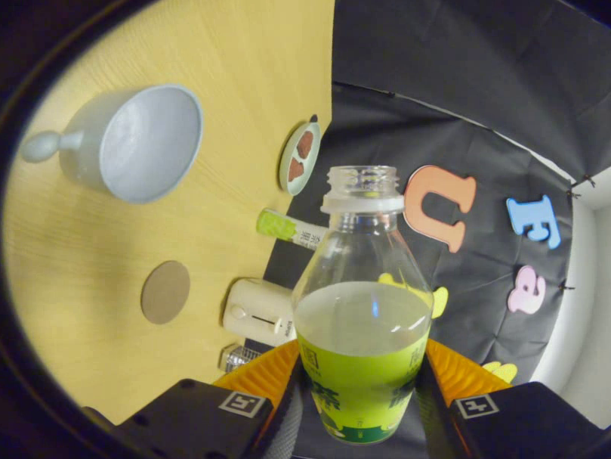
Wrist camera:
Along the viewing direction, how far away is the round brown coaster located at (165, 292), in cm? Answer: Roughly 33.5 centimeters.
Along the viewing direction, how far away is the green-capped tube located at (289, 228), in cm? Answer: Roughly 52.3 centimeters.
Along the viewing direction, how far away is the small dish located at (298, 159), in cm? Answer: Roughly 66.8 centimeters.
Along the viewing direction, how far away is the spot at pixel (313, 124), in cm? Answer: Roughly 61.9 centimeters.
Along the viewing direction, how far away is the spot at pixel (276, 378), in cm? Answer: Roughly 9.8 centimeters.
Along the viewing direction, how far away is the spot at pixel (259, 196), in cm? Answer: Roughly 60.3 centimeters.
